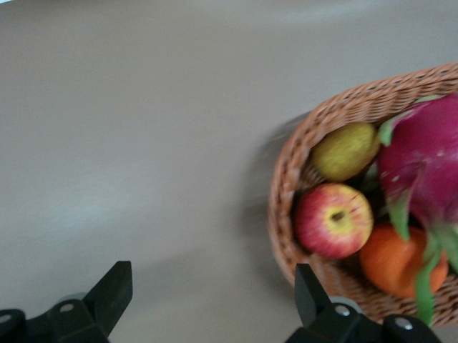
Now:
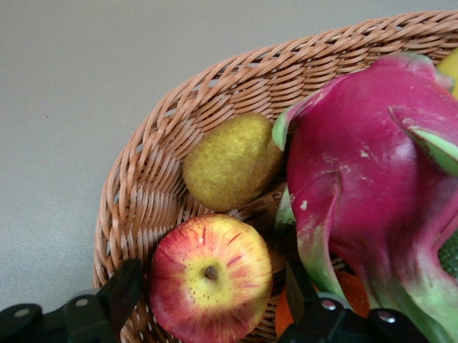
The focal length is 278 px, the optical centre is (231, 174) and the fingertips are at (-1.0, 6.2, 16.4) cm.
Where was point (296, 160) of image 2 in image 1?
[391, 153]
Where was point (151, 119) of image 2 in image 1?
[305, 126]
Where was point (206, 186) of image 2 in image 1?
[334, 167]
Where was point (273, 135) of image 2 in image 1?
[380, 138]
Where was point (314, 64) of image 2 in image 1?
[404, 91]
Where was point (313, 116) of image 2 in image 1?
[406, 127]
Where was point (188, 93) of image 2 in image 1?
[328, 109]
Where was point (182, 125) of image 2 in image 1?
[320, 129]
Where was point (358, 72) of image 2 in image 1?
[437, 100]
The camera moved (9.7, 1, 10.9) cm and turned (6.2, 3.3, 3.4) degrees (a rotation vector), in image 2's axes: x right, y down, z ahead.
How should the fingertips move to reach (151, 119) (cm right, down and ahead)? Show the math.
Same point in image 1: (305, 126)
Lens distortion: small
Without the rotation = (305, 126) rotated by (-6.2, -3.3, -3.4) degrees = (285, 153)
Disparity in x = 285 - 151 = 134 px
Pixels from centre = 285 - 231 = 54 px
Depth = (focal length × move right - pixels from centre × move ahead) / disparity = (278 × 9.7 - 54 × 10.9) / 134 = (2696.6 - 588.6) / 134 = 2108 / 134 = 15.7 cm
Right of the camera = (x - centre x) × depth / focal length = (151 - 231) × 15.7 / 278 = -4.5 cm
Down from the camera = (y - centre y) × depth / focal length = (119 - 174) × 15.7 / 278 = -3.1 cm
From the fingertips = (right, down, depth) - fingertips = (-4.5, -3.1, 15.7) - (-1.0, 6.2, 16.4) = (-3.5, -9.3, -0.7) cm
Between the fingers? no
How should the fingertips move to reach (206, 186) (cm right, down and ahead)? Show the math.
Same point in image 1: (334, 167)
Lens distortion: small
Without the rotation = (334, 167) rotated by (-6.2, -3.3, -3.4) degrees = (317, 191)
Disparity in x = 317 - 206 = 111 px
Pixels from centre = 317 - 231 = 86 px
Depth = (focal length × move right - pixels from centre × move ahead) / disparity = (278 × 9.7 - 86 × 10.9) / 111 = (2696.6 - 937.4) / 111 = 1759.2 / 111 = 15.8 cm
Right of the camera = (x - centre x) × depth / focal length = (206 - 231) × 15.8 / 278 = -1.4 cm
Down from the camera = (y - centre y) × depth / focal length = (186 - 174) × 15.8 / 278 = 0.7 cm
From the fingertips = (right, down, depth) - fingertips = (-1.4, 0.7, 15.8) - (-1.0, 6.2, 16.4) = (-0.4, -5.5, -0.6) cm
Between the fingers? no
